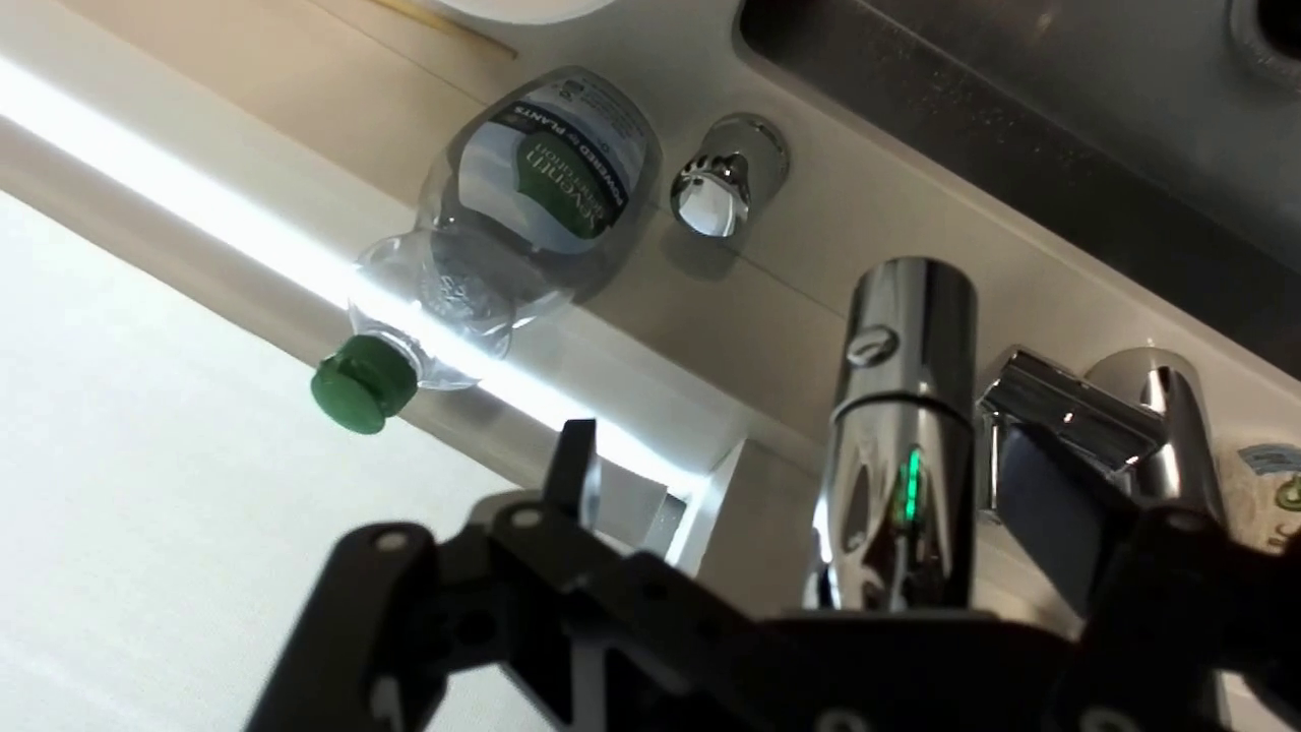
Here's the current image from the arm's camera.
To grasp the green cap, the gripper must open about 3.1 cm.
Depth-wise, of the green cap and the tap @ (x=923, y=389), the nearer is the tap.
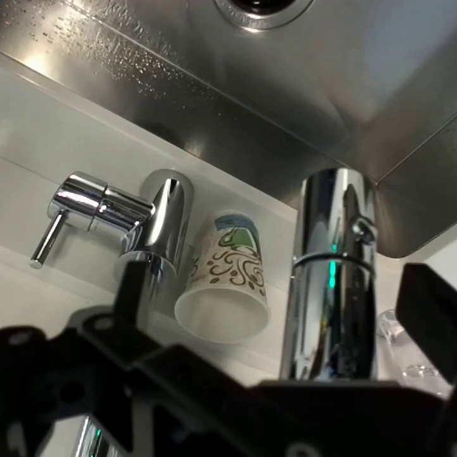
To grasp the cup @ (x=220, y=308), the gripper must open about 7.0 cm.
Depth-wise, of the tap @ (x=327, y=354) and the cup @ (x=220, y=308), the nearer is the tap.
